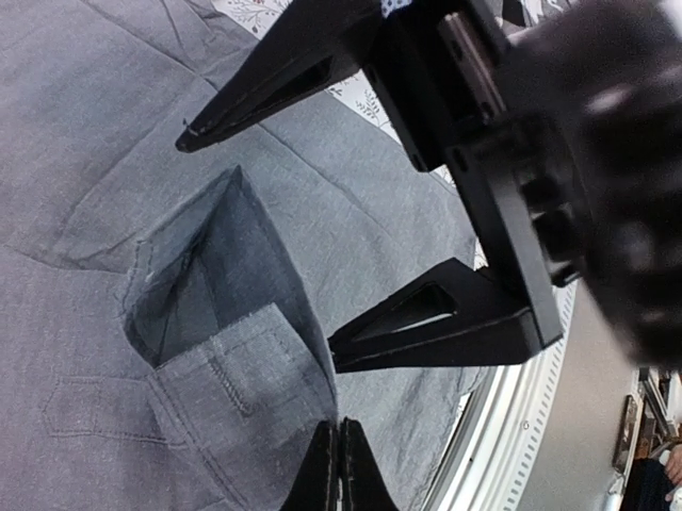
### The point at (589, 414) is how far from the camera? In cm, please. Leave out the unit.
41.6

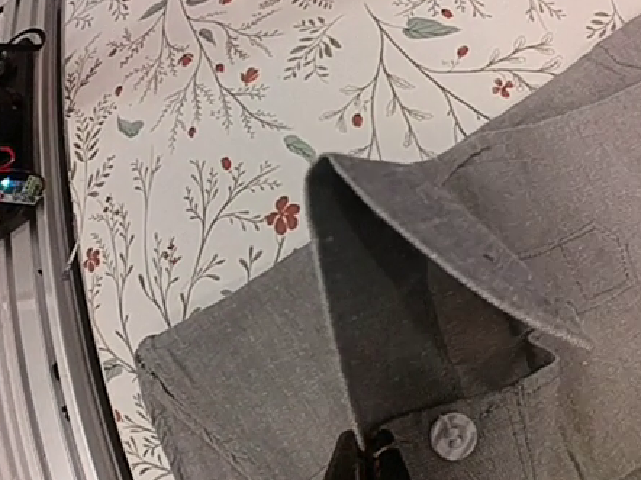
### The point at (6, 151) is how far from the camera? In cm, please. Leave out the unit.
31.1

